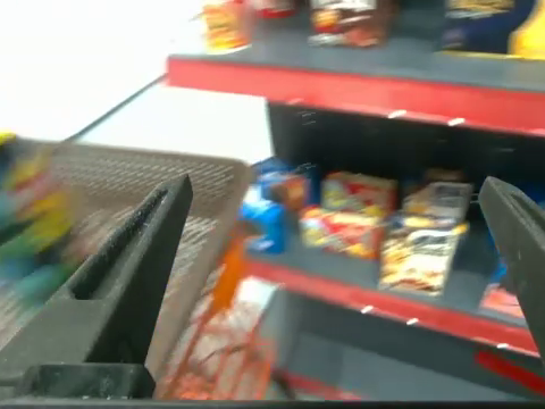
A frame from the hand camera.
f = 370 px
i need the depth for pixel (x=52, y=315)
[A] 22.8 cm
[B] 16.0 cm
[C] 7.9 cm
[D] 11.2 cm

[C] 7.9 cm

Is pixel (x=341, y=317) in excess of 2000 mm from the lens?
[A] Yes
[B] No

[B] No

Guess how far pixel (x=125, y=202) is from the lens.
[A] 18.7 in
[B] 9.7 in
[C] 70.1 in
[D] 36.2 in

[A] 18.7 in

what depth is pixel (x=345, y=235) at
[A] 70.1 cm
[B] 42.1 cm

[A] 70.1 cm

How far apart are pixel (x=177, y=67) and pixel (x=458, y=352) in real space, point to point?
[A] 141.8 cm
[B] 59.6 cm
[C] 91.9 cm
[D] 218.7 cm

[C] 91.9 cm

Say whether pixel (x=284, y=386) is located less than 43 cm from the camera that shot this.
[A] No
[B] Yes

[A] No

